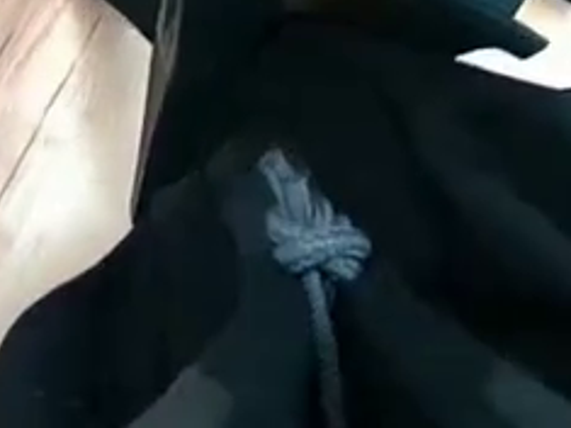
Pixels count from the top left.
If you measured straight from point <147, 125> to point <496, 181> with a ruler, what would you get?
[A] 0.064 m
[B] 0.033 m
A
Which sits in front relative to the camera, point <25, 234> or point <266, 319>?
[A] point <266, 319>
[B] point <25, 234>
A
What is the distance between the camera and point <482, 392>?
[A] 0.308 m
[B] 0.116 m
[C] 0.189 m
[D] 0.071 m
D
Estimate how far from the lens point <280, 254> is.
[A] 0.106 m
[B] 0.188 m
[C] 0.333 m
A
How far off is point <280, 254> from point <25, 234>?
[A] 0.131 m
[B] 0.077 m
A
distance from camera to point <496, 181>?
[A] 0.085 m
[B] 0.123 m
B
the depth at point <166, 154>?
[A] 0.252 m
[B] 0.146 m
B
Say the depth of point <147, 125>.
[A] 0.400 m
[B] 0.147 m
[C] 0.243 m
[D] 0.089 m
B
